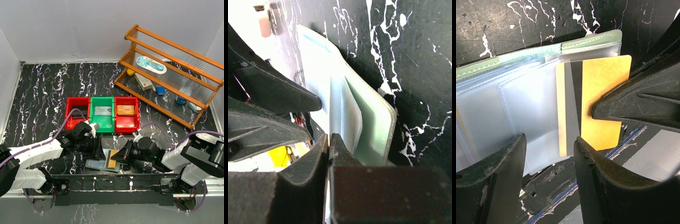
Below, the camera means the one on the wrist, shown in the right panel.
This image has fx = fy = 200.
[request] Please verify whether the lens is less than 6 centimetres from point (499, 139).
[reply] No
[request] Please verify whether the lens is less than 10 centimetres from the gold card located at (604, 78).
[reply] No
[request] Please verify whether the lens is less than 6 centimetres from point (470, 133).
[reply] No
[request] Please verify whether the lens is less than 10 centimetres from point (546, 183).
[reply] No
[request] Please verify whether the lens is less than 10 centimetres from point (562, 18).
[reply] No
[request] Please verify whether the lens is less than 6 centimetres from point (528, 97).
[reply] No
